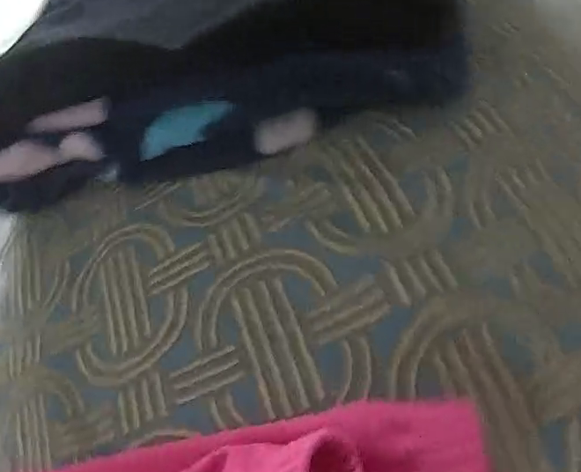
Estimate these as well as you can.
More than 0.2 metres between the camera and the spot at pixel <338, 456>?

no

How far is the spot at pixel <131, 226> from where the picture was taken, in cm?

27.5 centimetres

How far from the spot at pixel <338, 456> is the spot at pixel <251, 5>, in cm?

16.4 centimetres

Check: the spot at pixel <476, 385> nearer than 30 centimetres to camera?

yes

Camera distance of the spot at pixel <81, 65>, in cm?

22.0 centimetres

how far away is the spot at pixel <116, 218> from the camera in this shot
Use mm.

281 millimetres

